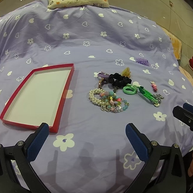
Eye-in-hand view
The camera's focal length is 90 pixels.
[request] Give the depth of pixel column 122, row 77 relative to the camera.
A) 471 mm B) 315 mm
[reply] B
[request] Give the depth of the shallow red cardboard tray @ column 64, row 94 relative to the camera.
A) 245 mm B) 2545 mm C) 1166 mm D) 534 mm
[reply] A
[request] how far is it the shallow red cardboard tray @ column 64, row 94 to pixel column 100, row 29
A) 521 mm B) 353 mm
[reply] A
[request] distance from camera to pixel column 62, row 121?
A) 430 mm B) 92 mm C) 43 mm D) 199 mm
[reply] D
[request] Which has the lower depth value, pixel column 28, row 77 or pixel column 83, row 138?
A) pixel column 28, row 77 B) pixel column 83, row 138
[reply] B
[request] Please report the distance between the lens and pixel column 123, row 166.
A) 222 mm B) 124 mm
[reply] B
